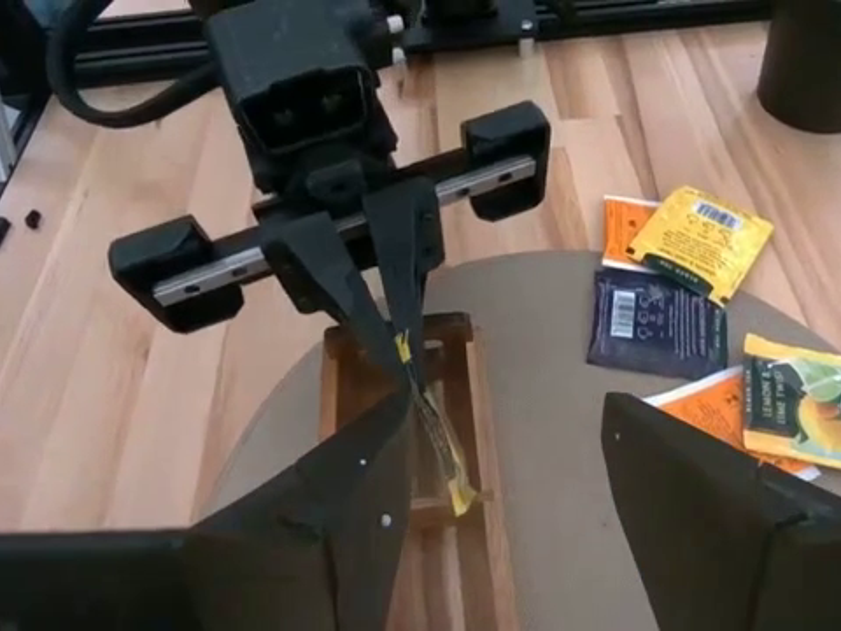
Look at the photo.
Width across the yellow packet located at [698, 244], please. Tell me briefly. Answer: To fit around the yellow packet located at [698, 244], the fingers should spread 2.5 inches.
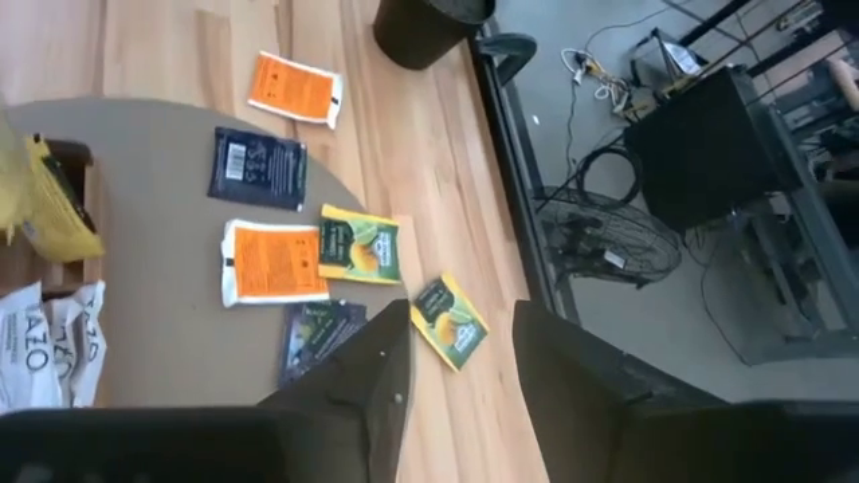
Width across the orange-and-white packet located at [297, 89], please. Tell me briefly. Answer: To fit around the orange-and-white packet located at [297, 89], the fingers should spread 3.2 inches.
